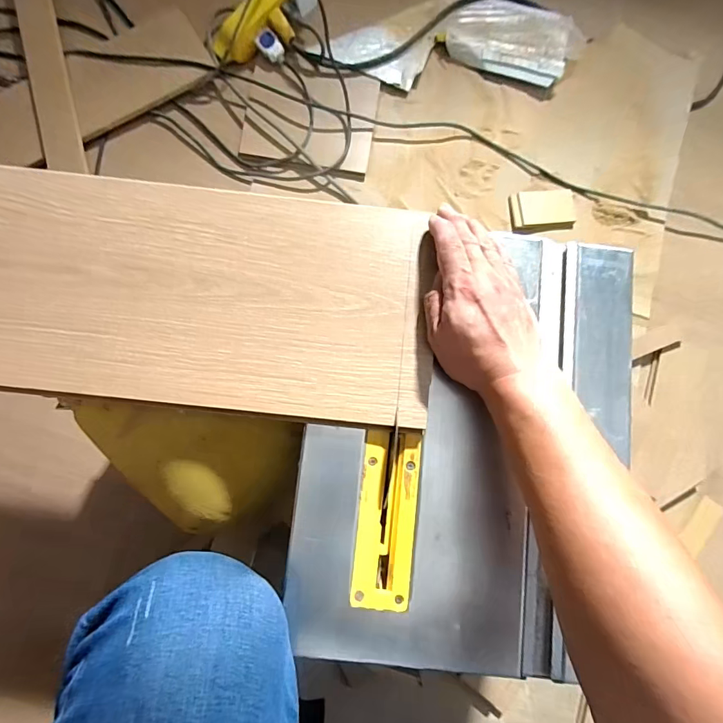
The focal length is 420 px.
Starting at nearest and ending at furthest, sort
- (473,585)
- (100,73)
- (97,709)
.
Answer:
(97,709)
(473,585)
(100,73)

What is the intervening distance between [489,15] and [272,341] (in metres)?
0.826

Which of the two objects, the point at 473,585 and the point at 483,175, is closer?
the point at 473,585

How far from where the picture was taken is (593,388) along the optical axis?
1.305ft

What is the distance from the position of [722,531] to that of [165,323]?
2.809ft

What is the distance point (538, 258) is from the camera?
0.423m

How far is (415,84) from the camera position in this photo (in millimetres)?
801

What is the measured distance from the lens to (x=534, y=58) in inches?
31.18

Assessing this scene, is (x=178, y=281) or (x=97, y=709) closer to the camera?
(x=97, y=709)

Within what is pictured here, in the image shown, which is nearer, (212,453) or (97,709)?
(97,709)

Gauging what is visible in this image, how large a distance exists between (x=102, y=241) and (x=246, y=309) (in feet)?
0.492

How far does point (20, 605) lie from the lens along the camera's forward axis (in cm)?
53.4

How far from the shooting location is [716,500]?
68.4 centimetres

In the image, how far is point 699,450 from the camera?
2.242 ft

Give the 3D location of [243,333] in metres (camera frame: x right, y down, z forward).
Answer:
(-0.106, -0.024, 0.373)

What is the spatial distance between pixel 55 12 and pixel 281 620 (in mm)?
1006

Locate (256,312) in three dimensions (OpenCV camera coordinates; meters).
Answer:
(-0.095, -0.043, 0.378)

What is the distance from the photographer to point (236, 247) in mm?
390

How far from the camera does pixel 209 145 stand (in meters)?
0.735

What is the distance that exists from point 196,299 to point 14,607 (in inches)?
20.77

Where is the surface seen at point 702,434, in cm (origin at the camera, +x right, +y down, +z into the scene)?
(54.6, 12.1, 69.1)

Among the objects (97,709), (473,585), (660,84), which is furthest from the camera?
(660,84)

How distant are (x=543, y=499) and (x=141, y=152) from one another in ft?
2.599
